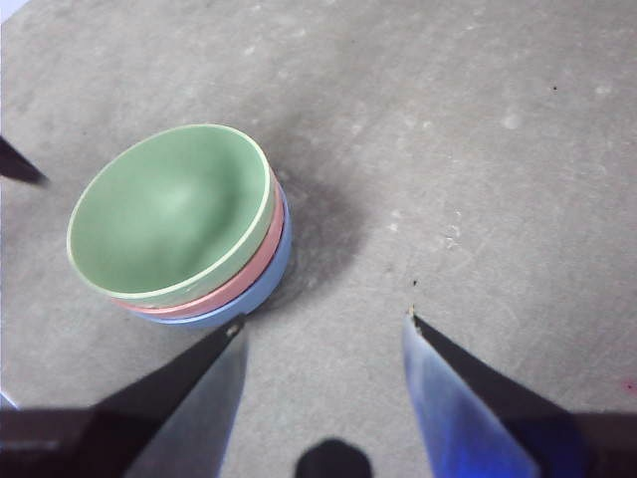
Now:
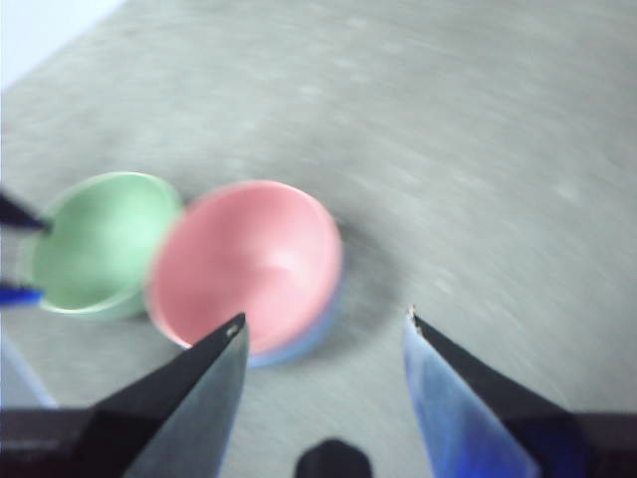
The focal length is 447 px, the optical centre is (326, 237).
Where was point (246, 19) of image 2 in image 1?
out of view
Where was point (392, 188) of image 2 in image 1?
[339, 138]
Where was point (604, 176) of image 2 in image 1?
[547, 104]
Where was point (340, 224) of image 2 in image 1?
[289, 179]
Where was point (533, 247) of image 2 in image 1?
[480, 179]
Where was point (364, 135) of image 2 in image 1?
[309, 89]
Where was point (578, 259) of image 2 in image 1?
[524, 186]
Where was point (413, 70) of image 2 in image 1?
[355, 20]
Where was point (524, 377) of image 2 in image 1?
[475, 305]
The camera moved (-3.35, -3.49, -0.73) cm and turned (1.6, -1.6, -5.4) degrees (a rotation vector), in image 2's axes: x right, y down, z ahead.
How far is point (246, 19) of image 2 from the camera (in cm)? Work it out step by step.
In image 1: out of view, so can't triangulate
Estimated depth: about 68.4 cm
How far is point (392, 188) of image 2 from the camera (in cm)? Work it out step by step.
In image 1: (339, 138)
Lens distortion: small
With the camera's turn undone = (339, 138) rotated by (-1.6, 1.6, 5.4) degrees = (360, 153)
Disparity in y = 153 - 188 = -35 px
Pixels from centre = 153 - 237 = -84 px
Depth = (focal length * move down - pixels from centre * move ahead) / disparity = (447 * (-3.49) - (-84) * (-0.73)) / (-35) = (-1560.03 - 61.32) / (-35) = -1621.35 / (-35) = 46.3 cm
